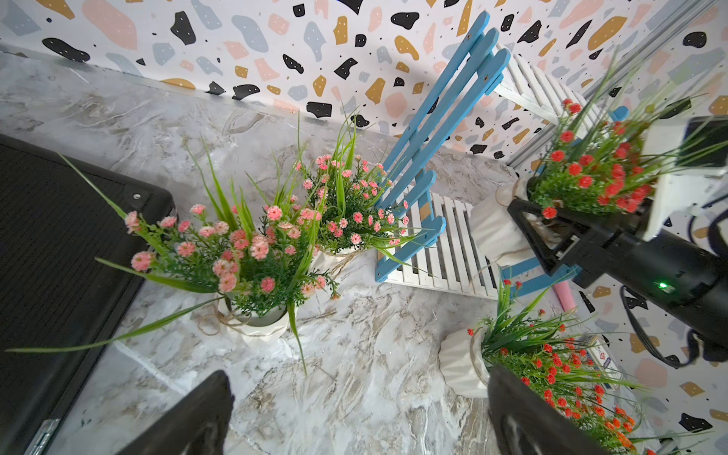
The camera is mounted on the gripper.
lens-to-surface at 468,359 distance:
13.8 inches.
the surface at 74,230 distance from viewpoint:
9.5 inches.
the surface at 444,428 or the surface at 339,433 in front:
The surface at 339,433.
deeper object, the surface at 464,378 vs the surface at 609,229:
The surface at 464,378.
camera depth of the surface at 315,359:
13.0 inches.
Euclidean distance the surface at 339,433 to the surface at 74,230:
13.5 inches.
